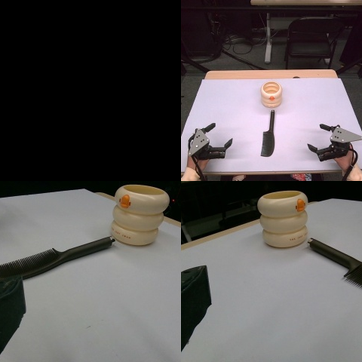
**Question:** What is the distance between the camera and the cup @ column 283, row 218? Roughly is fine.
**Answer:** 314 millimetres

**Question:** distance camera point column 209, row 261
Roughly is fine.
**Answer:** 334 millimetres

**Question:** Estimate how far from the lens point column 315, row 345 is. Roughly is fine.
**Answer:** 164 millimetres

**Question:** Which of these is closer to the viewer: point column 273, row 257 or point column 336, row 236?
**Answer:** point column 273, row 257

